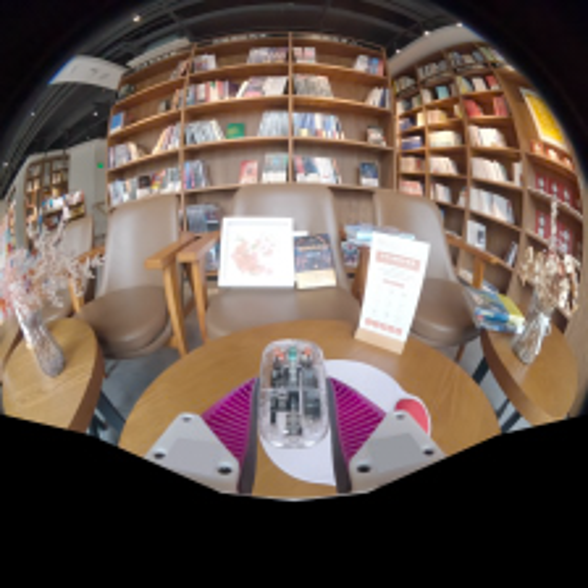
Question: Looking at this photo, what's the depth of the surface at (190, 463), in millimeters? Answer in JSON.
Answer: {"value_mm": 61}

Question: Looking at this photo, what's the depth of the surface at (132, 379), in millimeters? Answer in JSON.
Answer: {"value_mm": 916}

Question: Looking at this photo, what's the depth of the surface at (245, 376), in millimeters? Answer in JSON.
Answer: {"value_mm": 363}

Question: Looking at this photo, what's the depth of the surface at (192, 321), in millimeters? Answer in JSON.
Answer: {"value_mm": 1261}

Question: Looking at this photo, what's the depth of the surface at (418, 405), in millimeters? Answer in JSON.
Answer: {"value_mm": 275}

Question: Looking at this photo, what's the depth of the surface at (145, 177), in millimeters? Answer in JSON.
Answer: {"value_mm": 1548}

